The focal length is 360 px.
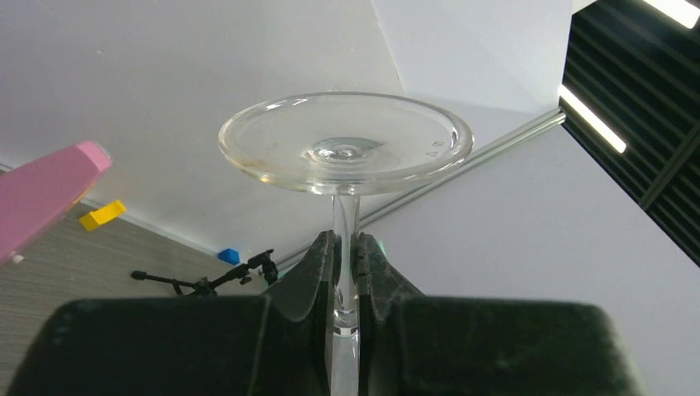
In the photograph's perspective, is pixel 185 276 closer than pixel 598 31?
Yes

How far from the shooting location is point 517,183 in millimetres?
917

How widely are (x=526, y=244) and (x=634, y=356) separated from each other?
0.948ft

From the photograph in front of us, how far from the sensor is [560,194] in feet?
2.851

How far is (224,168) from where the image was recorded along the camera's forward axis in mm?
694

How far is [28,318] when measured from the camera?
1.453 feet

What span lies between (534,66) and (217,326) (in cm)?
91.8

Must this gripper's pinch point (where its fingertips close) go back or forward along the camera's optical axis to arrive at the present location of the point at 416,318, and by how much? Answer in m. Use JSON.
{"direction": "back", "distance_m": 0.115}

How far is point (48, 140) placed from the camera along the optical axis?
522 millimetres

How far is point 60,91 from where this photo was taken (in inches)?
18.74

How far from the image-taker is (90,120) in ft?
1.706

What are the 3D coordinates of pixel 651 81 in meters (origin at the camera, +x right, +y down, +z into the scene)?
(1.899, -0.742, 2.218)

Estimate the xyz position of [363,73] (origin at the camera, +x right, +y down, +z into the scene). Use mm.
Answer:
(25, -224, 638)

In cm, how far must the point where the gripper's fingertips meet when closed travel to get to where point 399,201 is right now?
86.4

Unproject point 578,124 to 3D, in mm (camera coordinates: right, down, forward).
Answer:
(1876, -616, 2903)

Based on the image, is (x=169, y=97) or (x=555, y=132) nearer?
(x=169, y=97)

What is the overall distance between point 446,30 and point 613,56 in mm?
2459

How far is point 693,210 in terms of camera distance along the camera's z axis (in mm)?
2365

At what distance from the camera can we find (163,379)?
0.098 feet

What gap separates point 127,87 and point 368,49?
1.227 ft

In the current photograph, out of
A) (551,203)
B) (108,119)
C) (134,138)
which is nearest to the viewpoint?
(108,119)

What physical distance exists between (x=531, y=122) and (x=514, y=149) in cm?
8.4

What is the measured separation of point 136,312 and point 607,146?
340.2 cm

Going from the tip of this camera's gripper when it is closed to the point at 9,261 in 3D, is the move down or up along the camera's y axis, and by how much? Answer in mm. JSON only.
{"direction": "down", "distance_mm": 62}

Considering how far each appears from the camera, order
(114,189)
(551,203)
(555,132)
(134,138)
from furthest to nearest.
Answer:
(555,132), (551,203), (114,189), (134,138)

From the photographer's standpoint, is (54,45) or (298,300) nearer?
(298,300)

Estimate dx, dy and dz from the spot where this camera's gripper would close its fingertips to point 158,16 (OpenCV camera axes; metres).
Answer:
(-0.241, -0.251, 0.300)
